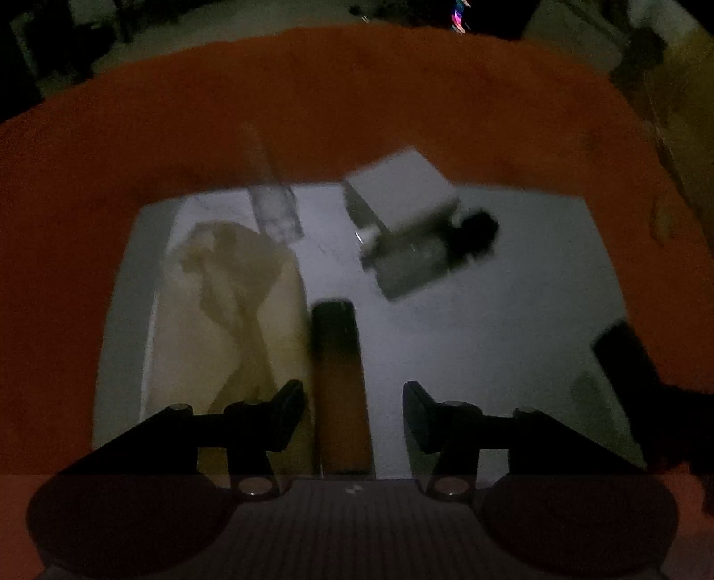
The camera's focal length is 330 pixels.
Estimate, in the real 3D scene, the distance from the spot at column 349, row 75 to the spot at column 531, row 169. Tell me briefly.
The distance is about 0.22 metres.

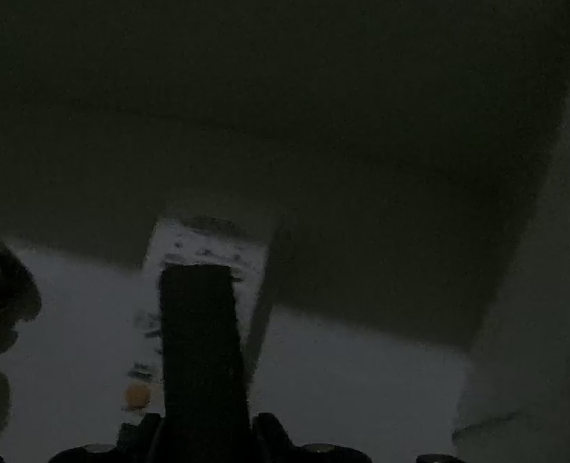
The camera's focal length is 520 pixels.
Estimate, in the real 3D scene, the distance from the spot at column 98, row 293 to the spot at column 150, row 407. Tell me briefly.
The distance is about 0.06 metres.

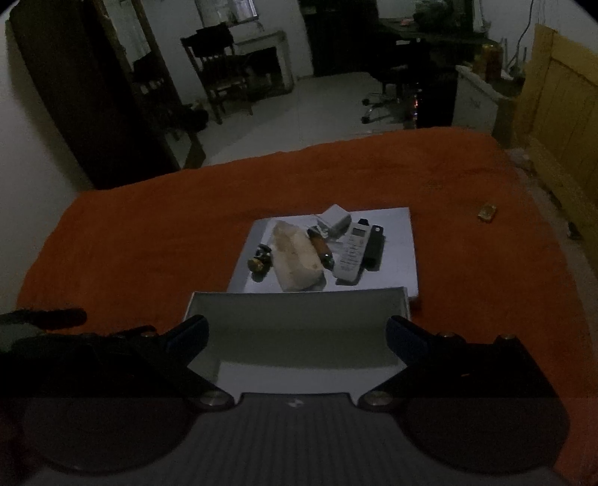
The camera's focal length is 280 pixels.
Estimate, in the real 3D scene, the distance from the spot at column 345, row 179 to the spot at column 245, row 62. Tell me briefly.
The distance is about 2.31 metres.

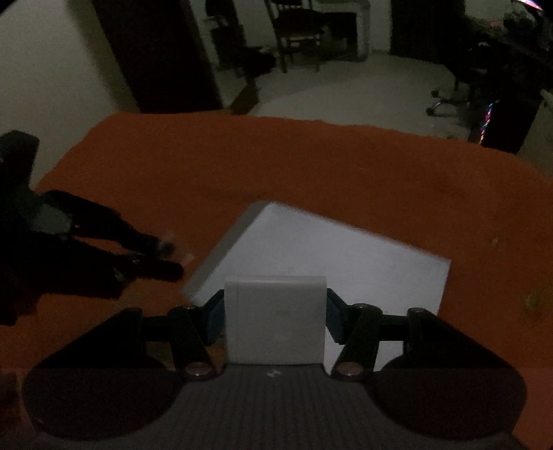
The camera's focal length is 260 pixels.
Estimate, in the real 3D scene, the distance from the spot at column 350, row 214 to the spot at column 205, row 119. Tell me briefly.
The distance is about 0.62 metres.

